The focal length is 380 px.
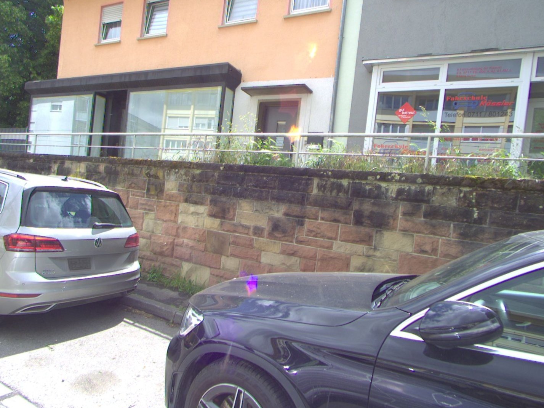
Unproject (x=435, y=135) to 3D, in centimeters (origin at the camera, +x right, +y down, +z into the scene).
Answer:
(175, -71, 414)

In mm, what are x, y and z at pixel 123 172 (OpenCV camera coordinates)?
(-2509, -505, 6280)

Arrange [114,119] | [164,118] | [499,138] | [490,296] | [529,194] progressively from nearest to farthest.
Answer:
[490,296], [529,194], [499,138], [164,118], [114,119]

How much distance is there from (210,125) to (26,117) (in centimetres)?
923

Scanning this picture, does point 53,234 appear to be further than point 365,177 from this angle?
No

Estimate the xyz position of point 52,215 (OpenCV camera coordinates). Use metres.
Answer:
(-2.12, 0.10, 3.54)

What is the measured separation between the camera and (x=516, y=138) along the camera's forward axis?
12.6 ft

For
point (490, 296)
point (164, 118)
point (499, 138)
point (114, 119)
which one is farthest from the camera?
point (114, 119)

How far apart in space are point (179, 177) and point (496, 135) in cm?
409

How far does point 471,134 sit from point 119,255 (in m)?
4.06

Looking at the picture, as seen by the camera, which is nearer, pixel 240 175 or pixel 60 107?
pixel 240 175

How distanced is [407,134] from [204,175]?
2759 mm

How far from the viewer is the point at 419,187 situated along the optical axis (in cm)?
409

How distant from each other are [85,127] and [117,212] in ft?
29.6

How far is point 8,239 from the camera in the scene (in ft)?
11.4

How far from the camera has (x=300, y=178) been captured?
472 centimetres

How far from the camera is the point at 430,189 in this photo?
401 centimetres

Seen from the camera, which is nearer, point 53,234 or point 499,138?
point 53,234

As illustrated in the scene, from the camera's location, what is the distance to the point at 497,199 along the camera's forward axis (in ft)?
12.1

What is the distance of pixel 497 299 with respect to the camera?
2747 mm

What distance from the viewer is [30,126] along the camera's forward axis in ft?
43.5

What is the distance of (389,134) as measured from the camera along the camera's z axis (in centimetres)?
437

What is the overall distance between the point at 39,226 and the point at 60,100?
1078 centimetres
